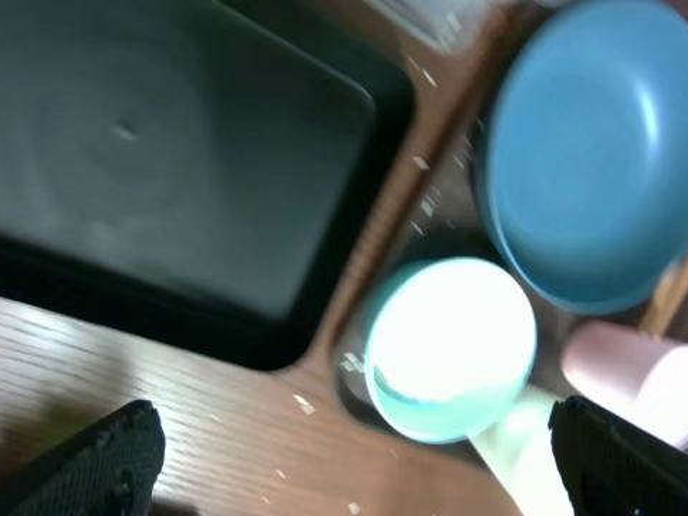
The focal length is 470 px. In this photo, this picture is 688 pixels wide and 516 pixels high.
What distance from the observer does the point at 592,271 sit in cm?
34.8

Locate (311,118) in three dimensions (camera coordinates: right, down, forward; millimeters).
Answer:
(-19, -83, 278)

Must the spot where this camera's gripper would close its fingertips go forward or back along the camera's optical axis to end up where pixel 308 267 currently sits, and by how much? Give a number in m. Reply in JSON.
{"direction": "forward", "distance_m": 0.200}

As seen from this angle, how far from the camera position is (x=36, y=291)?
9.02 inches

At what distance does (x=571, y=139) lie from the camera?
342 mm

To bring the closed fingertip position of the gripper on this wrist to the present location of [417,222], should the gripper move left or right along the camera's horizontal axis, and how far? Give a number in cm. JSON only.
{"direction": "right", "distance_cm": 4.9}

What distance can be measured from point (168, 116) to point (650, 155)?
1.137 feet

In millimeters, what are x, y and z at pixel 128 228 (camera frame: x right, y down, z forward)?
(-118, -16, 257)

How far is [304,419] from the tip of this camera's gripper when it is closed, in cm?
24.2

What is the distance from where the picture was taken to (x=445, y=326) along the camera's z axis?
327mm

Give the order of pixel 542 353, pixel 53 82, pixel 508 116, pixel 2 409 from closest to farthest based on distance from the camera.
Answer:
pixel 53 82, pixel 2 409, pixel 508 116, pixel 542 353

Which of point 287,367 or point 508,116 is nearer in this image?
point 287,367

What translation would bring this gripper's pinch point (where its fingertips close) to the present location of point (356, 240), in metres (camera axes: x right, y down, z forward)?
(0.006, -0.044, 0.172)

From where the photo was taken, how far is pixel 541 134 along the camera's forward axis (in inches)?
13.04

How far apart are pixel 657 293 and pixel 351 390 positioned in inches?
11.42

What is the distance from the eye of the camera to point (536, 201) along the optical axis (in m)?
0.344

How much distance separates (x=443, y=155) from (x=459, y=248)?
0.067m

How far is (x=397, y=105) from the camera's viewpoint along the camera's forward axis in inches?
10.78

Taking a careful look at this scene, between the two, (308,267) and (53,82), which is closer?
(53,82)

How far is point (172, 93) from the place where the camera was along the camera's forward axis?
0.822ft

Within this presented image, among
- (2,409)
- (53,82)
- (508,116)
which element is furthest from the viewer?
(508,116)

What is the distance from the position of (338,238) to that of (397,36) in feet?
0.427

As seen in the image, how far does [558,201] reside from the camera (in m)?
0.350

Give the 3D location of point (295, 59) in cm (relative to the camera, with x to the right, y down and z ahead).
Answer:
(-2.7, -11.4, 26.8)

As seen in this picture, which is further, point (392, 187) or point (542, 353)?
point (542, 353)

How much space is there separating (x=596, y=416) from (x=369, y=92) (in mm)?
244
